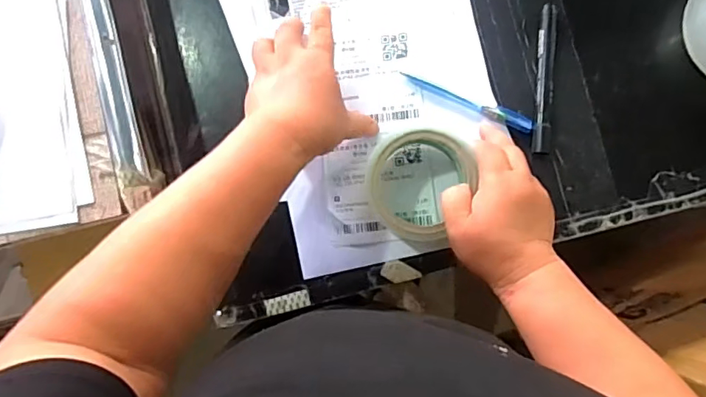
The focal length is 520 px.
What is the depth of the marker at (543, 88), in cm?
48.2
